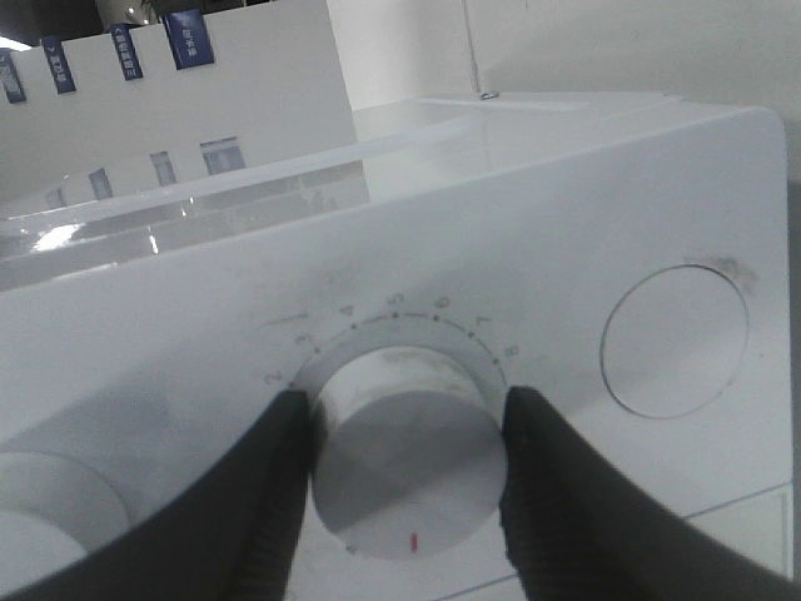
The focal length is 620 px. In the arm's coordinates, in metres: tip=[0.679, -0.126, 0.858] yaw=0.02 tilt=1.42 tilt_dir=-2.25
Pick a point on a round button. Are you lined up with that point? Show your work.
Round button: at (676, 342)
Going straight down, the gripper lands at: (401, 440)
Gap right in the image ≈ -0.007 m (measured parallel to the ground, though from here the point appears right of the landing spot)
Gap up in the image ≈ -0.009 m (measured parallel to the ground, though from here the point appears above the landing spot)
Image right, in the arm's axes = (cos(yaw), sin(yaw)) = (cos(0.02), sin(0.02)) = (1.000, 0.020)
Image up, in the arm's axes = (-sin(yaw), cos(yaw)) = (-0.020, 1.000)
Move = gap right × image right + gap up × image up = -0.007 × (1.000, 0.020) + (-0.009) × (-0.020, 1.000) = (-0.007, -0.009) m
Target = tip + move = (0.679, -0.126) + (-0.007, -0.009) = (0.672, -0.135) m
Distance to move = √((-0.007)² + (-0.009)²) = 0.011 m
Lined up (within 0.02 m)? 0.011 < 0.02, so yes
